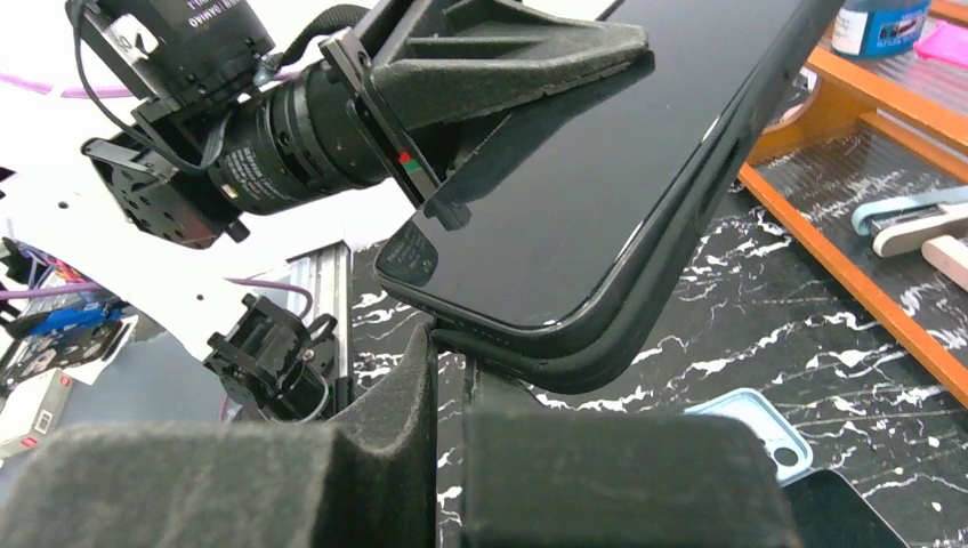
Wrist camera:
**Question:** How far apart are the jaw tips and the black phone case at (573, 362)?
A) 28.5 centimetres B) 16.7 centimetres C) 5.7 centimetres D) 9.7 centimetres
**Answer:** C

